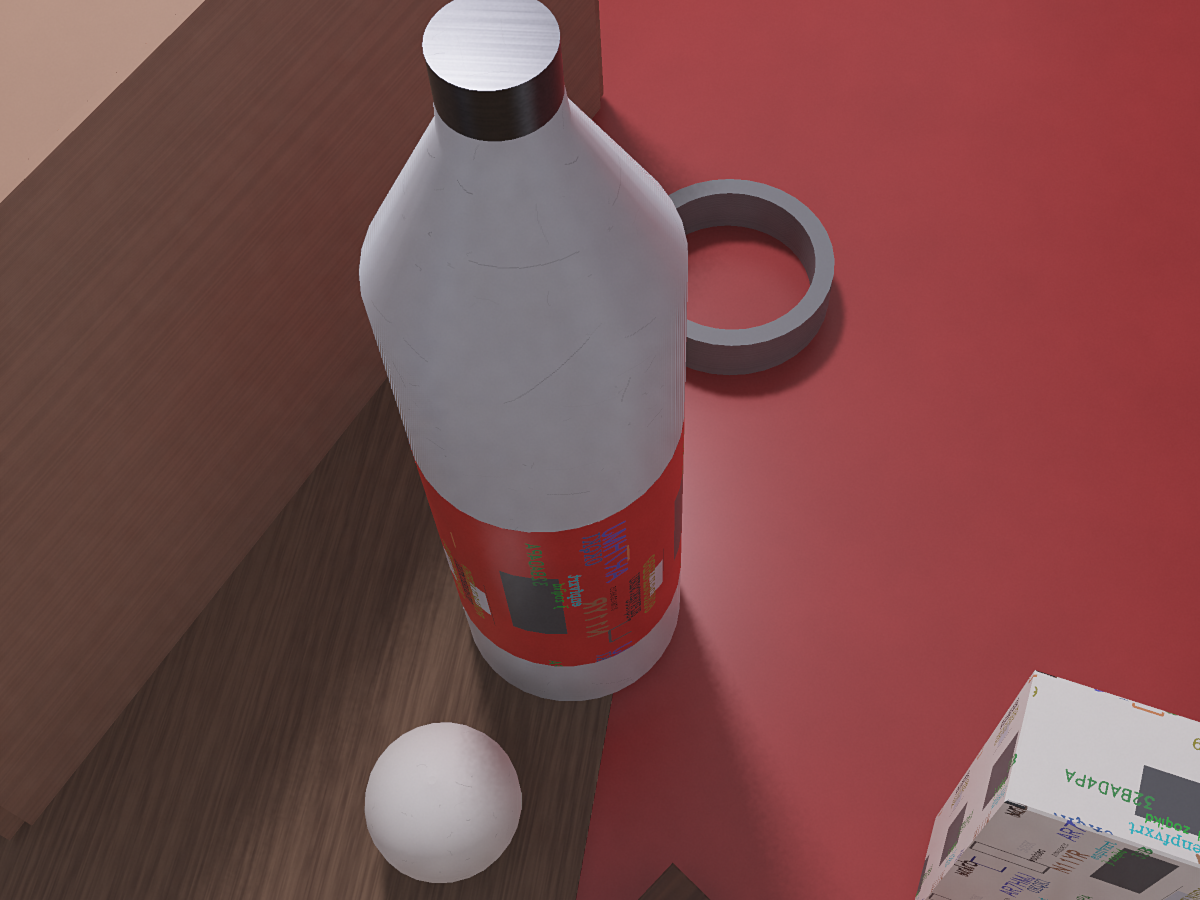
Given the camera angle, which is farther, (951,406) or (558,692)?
(951,406)

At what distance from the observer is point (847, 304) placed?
64.2cm

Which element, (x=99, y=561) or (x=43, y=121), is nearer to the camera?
(x=43, y=121)

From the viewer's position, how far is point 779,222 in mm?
648

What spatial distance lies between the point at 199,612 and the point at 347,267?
0.156m

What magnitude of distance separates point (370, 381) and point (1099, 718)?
354 mm

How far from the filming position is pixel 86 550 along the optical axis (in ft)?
1.595

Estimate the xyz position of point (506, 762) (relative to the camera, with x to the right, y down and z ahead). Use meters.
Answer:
(-0.034, 0.113, 0.502)

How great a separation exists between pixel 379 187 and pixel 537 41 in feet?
0.849

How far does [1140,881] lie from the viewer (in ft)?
1.256

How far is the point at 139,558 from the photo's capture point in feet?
1.700

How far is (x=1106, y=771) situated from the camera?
370mm

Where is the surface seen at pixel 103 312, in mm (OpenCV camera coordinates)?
(-156, -43, 436)

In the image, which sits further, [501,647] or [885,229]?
[885,229]

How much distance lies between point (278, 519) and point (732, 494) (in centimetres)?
19.5

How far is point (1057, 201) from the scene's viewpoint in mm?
666

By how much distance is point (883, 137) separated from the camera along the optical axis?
2.262ft
